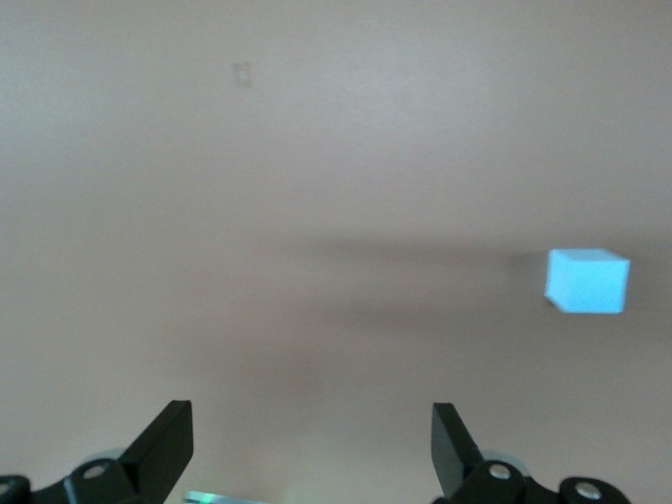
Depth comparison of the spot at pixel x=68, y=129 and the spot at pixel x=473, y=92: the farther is the spot at pixel x=68, y=129.
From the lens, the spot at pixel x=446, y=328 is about 541 mm away.
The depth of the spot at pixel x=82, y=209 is 570 mm.
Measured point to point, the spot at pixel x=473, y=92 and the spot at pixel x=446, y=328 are 293 mm apart.
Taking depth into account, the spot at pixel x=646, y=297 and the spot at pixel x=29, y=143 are 832 mm apart.
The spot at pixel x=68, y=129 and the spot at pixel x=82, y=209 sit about 108 mm from each other.
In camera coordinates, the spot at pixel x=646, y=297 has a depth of 497 mm.
